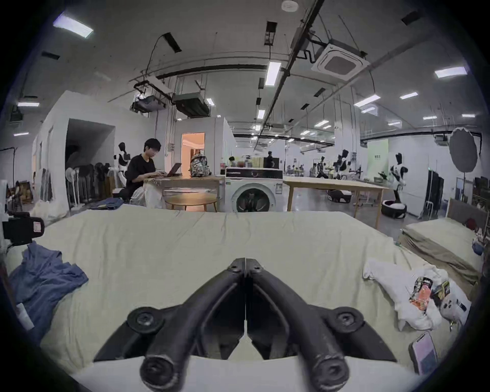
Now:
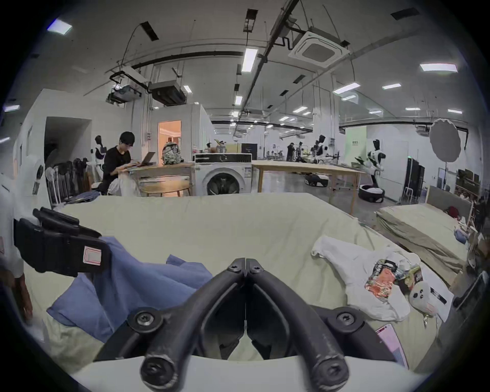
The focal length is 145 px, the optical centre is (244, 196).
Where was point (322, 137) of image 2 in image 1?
[345, 152]
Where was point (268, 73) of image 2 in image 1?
[290, 87]
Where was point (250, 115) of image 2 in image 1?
[272, 129]
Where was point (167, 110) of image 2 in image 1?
[191, 122]
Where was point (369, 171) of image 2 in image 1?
[392, 187]
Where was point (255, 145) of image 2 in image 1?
[277, 160]
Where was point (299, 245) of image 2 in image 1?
[349, 268]
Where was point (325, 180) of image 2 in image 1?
[348, 196]
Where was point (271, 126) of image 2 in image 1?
[292, 140]
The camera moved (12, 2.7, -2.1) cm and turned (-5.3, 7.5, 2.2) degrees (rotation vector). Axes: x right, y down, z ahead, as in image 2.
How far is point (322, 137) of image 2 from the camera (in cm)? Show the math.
Same point in image 1: (345, 152)
Lens distortion: too large to triangulate
Depth by eye: about 369.2 cm
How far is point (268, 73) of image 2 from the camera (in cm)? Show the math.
Same point in image 1: (290, 87)
Lens distortion: too large to triangulate
Depth by eye: about 546.2 cm
